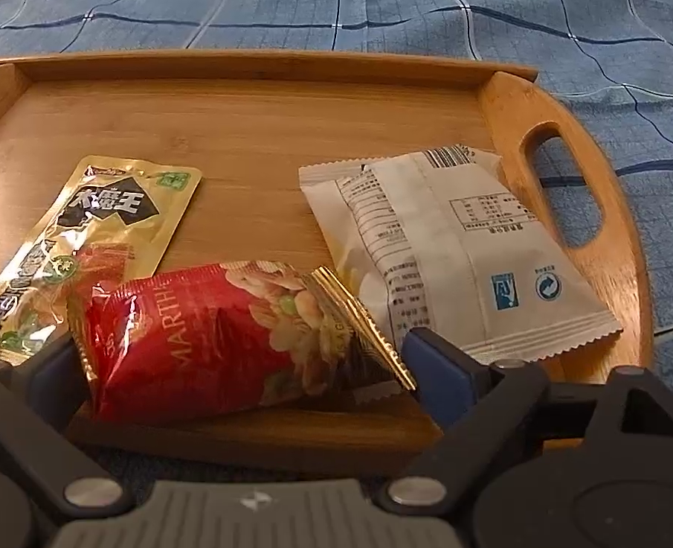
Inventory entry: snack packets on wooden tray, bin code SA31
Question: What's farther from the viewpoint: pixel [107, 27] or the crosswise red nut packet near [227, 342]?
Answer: Pixel [107, 27]

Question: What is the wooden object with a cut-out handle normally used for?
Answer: carrying or serving food

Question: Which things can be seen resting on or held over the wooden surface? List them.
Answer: gold packet, red packet, white packet

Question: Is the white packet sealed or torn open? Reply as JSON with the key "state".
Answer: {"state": "sealed"}

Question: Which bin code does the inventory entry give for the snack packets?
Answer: SA31

